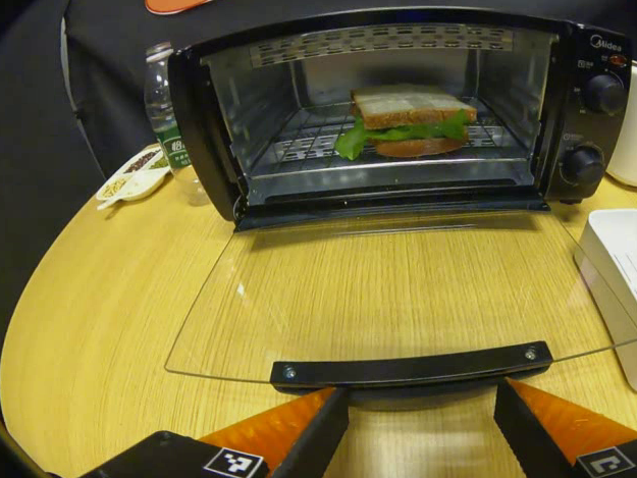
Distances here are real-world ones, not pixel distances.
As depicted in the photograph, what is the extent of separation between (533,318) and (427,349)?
2.86 inches

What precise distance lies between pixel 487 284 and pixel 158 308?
0.27m

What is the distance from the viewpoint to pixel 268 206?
0.914 feet

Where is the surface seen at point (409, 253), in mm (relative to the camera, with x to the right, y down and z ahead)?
(67, 12, 237)

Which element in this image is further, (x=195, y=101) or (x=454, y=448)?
(x=195, y=101)

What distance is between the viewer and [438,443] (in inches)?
5.20

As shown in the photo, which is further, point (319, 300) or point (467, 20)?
point (319, 300)

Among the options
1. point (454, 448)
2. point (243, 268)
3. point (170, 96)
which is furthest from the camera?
point (243, 268)

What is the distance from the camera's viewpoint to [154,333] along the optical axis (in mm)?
241

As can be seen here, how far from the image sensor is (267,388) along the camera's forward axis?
183 millimetres

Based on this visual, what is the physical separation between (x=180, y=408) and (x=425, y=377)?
16.8cm

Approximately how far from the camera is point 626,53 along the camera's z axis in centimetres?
10.9

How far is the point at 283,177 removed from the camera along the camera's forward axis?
11.36 inches

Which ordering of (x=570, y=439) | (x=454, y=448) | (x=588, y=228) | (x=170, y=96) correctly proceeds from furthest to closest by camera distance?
(x=170, y=96) > (x=588, y=228) > (x=454, y=448) > (x=570, y=439)

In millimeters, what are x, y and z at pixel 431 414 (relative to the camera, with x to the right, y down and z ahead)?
(54, 109, 146)

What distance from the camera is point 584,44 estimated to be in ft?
0.39

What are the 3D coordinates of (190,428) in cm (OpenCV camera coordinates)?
(-9.8, 13.4, 17.0)

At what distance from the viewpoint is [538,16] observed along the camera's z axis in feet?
0.41

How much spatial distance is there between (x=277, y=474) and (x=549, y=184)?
266mm

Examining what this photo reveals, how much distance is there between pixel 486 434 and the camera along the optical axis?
0.13 m

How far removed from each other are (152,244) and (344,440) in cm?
30.1

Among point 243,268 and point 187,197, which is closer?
point 243,268

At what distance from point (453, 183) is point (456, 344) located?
14.2 cm
